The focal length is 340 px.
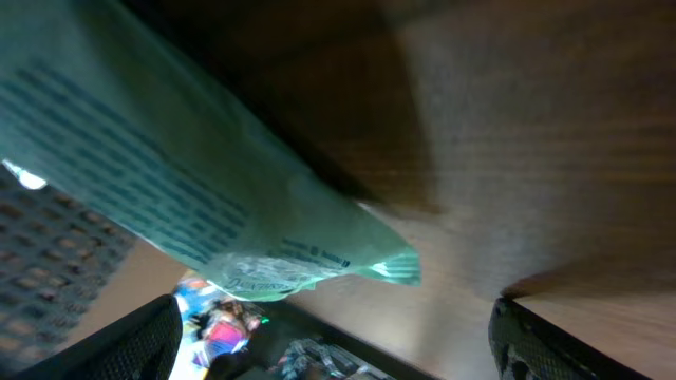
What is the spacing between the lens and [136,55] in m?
0.061

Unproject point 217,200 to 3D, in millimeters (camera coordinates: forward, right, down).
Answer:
(72, -25, 2)

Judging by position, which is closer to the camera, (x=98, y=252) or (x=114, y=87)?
(x=114, y=87)

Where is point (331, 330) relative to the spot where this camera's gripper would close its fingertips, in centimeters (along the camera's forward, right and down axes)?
(36.1, -0.5, 15.4)

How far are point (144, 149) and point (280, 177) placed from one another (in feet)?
0.093

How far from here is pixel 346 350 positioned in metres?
0.433

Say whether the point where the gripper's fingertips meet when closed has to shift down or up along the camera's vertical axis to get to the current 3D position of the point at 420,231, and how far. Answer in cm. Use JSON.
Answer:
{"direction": "up", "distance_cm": 2.3}

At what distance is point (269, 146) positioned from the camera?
3.15 inches

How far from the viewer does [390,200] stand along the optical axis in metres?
0.090

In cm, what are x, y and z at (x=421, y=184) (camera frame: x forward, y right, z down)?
(7.7, 1.9, -0.1)

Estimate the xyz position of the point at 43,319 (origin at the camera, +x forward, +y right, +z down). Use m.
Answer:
(0.471, -0.404, 0.181)

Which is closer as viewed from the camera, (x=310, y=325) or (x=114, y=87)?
(x=114, y=87)

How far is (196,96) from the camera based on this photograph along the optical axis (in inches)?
2.70

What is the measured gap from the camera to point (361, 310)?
0.812 feet

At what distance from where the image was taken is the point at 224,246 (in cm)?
7.6

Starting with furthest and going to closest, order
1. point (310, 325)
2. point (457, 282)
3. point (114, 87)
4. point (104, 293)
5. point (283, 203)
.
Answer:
point (104, 293) > point (310, 325) > point (457, 282) > point (283, 203) > point (114, 87)

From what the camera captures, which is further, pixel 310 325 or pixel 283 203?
pixel 310 325

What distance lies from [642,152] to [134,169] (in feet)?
0.261

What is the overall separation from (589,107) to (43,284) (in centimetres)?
63.0

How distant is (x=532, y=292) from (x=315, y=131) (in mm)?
70

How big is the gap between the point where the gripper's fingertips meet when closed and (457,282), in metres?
0.043

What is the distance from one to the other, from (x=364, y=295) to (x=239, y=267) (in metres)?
0.130

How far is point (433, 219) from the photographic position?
86 millimetres

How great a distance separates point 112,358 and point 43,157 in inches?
1.57

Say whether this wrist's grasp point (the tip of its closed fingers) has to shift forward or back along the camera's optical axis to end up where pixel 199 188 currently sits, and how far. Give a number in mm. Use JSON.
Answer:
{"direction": "back", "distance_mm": 25}

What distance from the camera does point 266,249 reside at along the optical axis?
80mm

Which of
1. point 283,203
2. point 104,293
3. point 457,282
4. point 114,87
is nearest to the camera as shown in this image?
point 114,87
